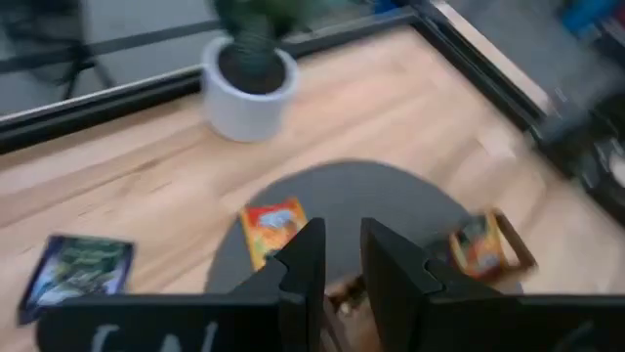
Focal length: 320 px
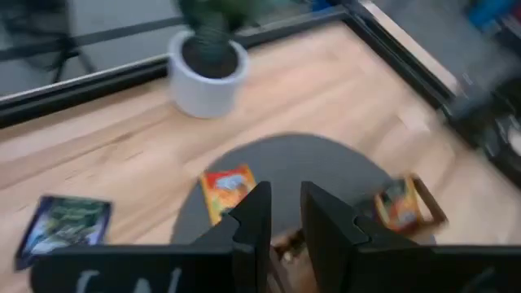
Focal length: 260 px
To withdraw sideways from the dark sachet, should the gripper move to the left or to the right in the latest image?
right

